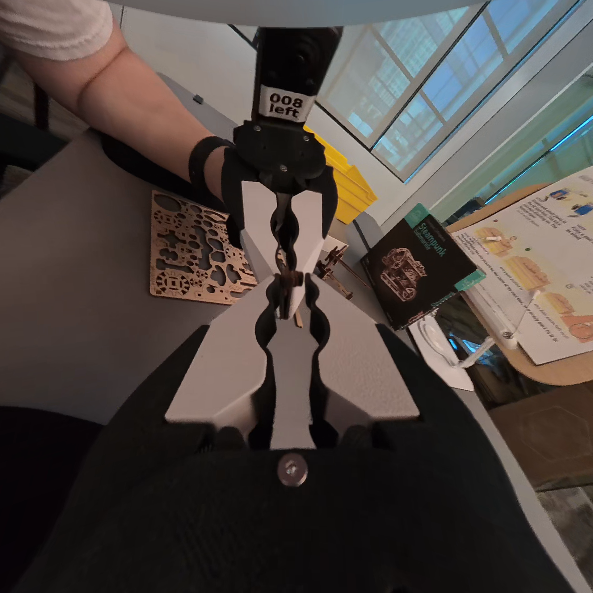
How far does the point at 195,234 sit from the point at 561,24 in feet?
13.289

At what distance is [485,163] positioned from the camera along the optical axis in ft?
9.571

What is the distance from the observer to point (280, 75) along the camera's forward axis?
0.523 feet

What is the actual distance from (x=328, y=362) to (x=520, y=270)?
50.4cm

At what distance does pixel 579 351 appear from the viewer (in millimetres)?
334

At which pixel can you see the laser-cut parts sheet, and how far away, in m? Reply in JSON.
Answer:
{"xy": [195, 250], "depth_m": 0.291}

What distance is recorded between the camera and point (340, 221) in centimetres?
69.2

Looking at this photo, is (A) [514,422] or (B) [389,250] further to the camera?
(A) [514,422]

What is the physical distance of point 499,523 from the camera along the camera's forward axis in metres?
0.046

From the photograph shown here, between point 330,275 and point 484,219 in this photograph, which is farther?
point 484,219

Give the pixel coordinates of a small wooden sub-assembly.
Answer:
[335, 268]

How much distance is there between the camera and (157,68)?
2.088 metres

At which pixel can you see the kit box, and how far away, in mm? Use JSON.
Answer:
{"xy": [417, 266], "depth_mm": 461}

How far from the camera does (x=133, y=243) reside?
0.249 meters

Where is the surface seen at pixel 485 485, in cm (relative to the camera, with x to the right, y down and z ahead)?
(3.9, 3.9, 5.1)

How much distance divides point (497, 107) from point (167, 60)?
3.332 metres

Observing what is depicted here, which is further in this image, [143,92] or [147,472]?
[143,92]

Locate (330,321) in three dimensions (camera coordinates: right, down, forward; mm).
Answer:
(13, 10, 96)

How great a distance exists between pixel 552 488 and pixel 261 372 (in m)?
2.993

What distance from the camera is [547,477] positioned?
1.862 meters
